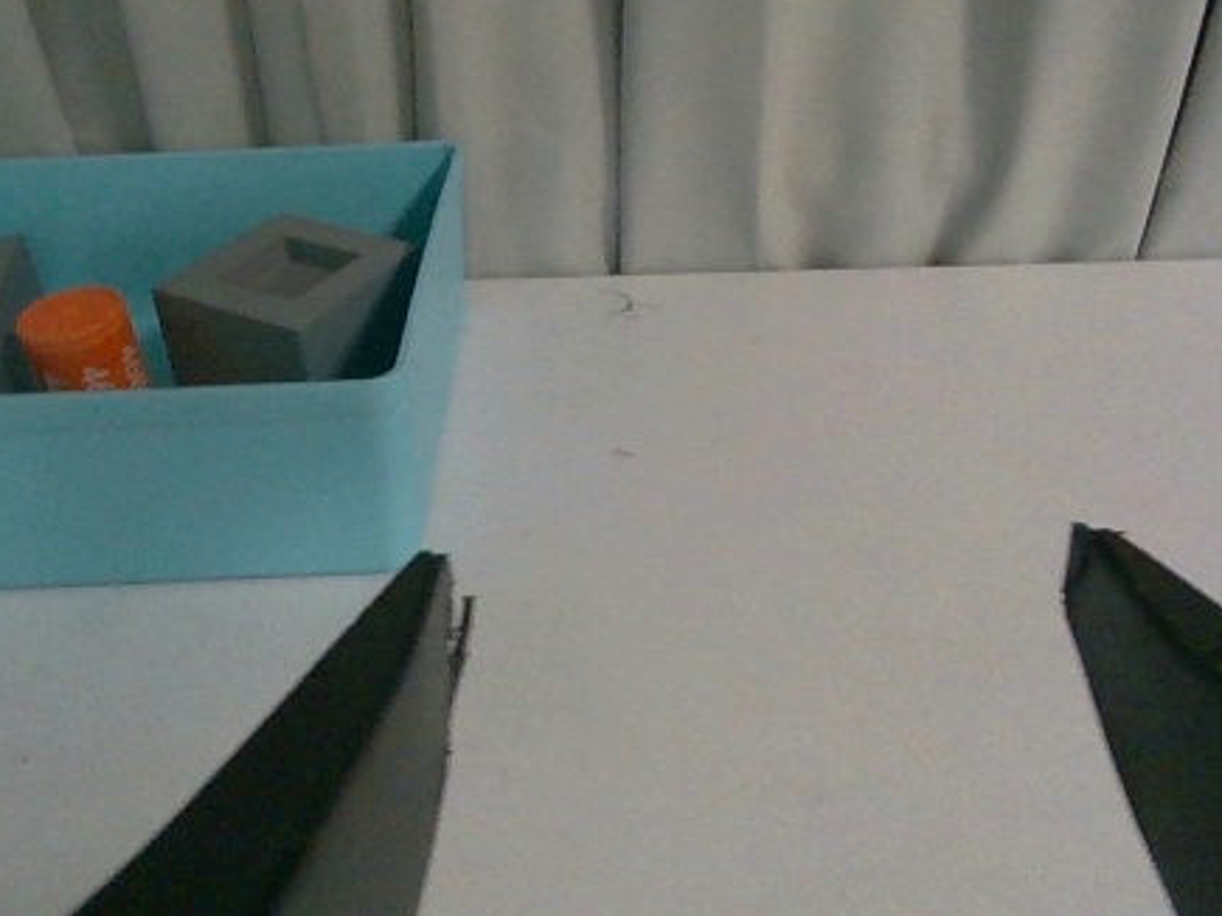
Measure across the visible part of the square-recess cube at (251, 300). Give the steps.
True span ≈ 10.9 cm
Edges: (155, 304), (394, 295)
Apparent span = √((394 − 155)² + (304 − 295)²) = 239 px
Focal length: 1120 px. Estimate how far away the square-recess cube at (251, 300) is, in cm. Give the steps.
Depth = focal length × true span ÷ apparent span = 1120 × 10.9 ÷ 239 = 51.1 cm
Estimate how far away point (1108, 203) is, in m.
0.669
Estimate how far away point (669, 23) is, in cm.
59.3
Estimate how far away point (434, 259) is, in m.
0.506
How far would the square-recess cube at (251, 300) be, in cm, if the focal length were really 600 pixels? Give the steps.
Depth = focal length × true span ÷ apparent span = 600 × 10.9 ÷ 239 = 27.4 cm
